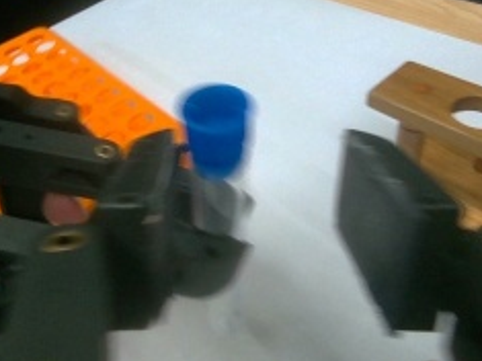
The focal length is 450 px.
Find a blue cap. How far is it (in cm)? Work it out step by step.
Location: (216, 103)
Opposite edges: (215, 85), (215, 177)
Size in the image = 177 - 85 = 92 px
Actual size ≈ 2.2 cm
Distance = focal length * actual size / size in the image = 450 * 2.2 / 92 = 10.8 cm
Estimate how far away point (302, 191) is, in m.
0.288
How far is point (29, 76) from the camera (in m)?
0.356
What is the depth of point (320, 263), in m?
0.249
